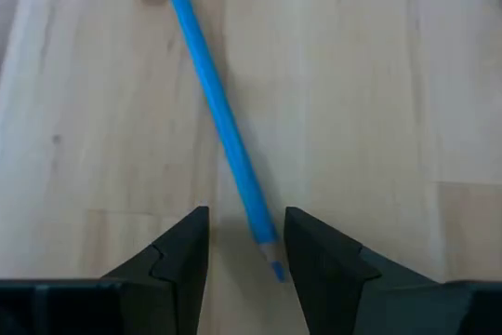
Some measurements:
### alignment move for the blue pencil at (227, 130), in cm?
1 centimetre to the left / 3 centimetres up

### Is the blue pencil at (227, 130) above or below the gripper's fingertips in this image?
above

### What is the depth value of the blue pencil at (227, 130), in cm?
12 centimetres

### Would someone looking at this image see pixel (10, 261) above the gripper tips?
no

